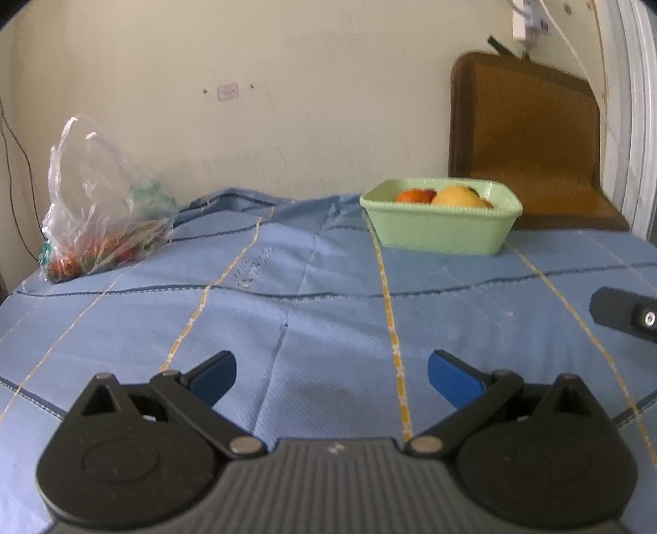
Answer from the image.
### How far is the surface at column 293, row 144 from where the picture was taken?
1) 114 cm
2) 27 cm
3) 71 cm
4) 44 cm
4) 44 cm

### How far is the surface at column 230, row 175 from where the picture was taken?
1) 32 cm
2) 46 cm
2) 46 cm

### How far is the surface at column 325, row 165 from where the picture was taken?
1) 24 cm
2) 46 cm
3) 13 cm
4) 86 cm
2) 46 cm

### How far is the surface at column 200, row 386 from where the picture was taken?
1) 6 cm
2) 17 cm
3) 10 cm
3) 10 cm

### How far is the surface at column 425, row 85 from where the picture was taken?
1) 62 cm
2) 39 cm
2) 39 cm

### How far is the surface at column 484, row 82 from where the picture was taken?
1) 77 cm
2) 17 cm
3) 36 cm
4) 165 cm
3) 36 cm

